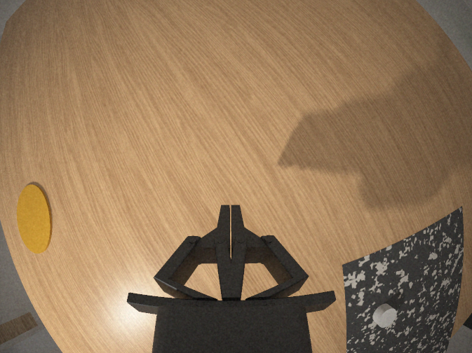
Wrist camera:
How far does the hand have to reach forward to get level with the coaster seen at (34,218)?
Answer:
1.1 in
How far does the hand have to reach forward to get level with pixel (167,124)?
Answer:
3.8 in
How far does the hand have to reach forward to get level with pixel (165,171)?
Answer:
2.5 in
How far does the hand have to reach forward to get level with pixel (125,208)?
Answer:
1.5 in
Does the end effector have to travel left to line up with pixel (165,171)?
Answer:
yes
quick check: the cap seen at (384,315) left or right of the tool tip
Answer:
right
